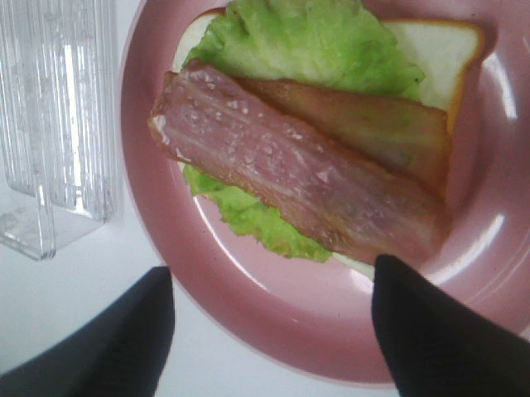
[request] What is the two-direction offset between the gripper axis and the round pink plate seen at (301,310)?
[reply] right 2.0cm, down 6.7cm
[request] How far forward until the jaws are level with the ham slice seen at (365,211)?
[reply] 4.1cm
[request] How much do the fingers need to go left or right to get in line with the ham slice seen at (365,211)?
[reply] right 3.9cm
